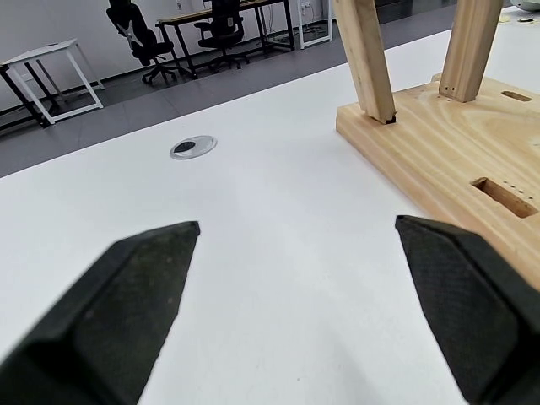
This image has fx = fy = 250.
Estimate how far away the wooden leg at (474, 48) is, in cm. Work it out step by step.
Real size ≈ 3.5 cm
Edge pixels: (450, 43), (488, 52)
Size in the image = √((488 − 450)² + (52 − 43)²) = 39 px
Distance from the camera = focal length × real size / size in the image = 250 × 3.5 / 39 = 22.4 cm
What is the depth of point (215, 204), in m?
0.234
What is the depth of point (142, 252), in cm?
6.5
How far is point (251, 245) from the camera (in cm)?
18.8
